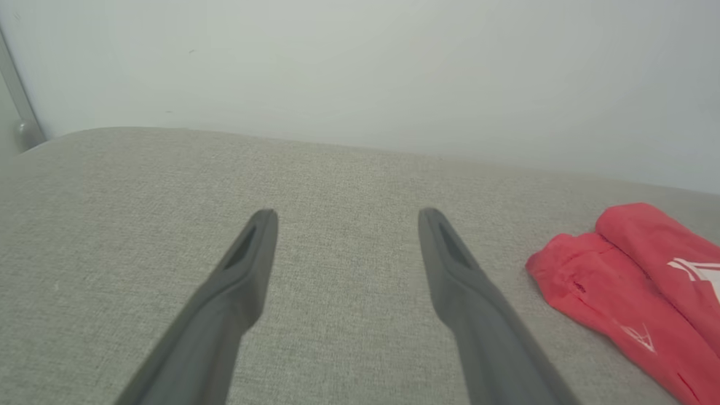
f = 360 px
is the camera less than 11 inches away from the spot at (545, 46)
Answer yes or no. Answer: No
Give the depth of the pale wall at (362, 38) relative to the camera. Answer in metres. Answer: About 0.543 metres
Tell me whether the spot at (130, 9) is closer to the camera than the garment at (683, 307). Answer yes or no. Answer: No
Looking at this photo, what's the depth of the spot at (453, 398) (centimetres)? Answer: About 18.5 centimetres
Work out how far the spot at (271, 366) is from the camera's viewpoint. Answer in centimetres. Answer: About 19.1 centimetres
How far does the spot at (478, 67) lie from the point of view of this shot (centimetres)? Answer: About 55.1 centimetres
